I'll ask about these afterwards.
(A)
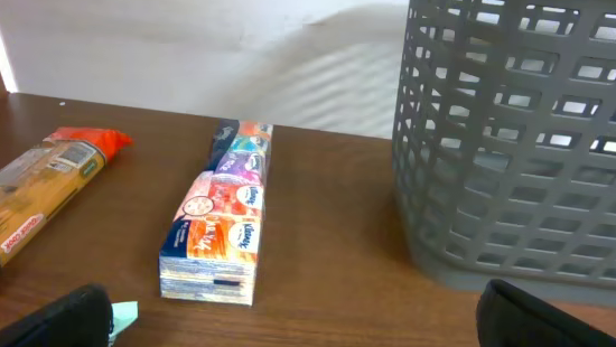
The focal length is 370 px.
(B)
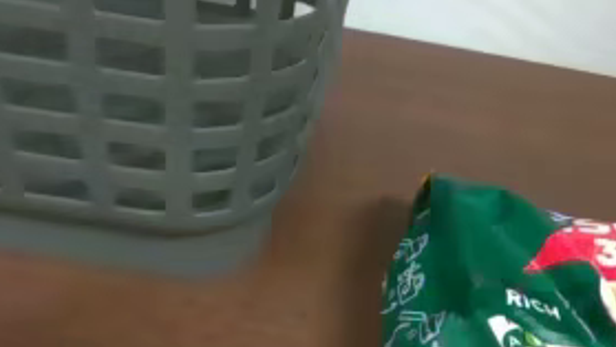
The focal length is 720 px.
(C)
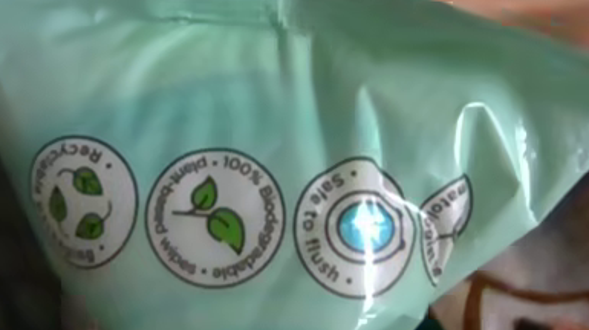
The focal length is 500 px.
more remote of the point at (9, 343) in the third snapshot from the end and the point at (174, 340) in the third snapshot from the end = The point at (174, 340) in the third snapshot from the end.
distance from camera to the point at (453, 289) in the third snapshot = 176 millimeters.
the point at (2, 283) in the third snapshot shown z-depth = 234 millimeters.
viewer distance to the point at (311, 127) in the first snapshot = 620 millimeters.
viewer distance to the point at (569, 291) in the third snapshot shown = 177 millimeters.
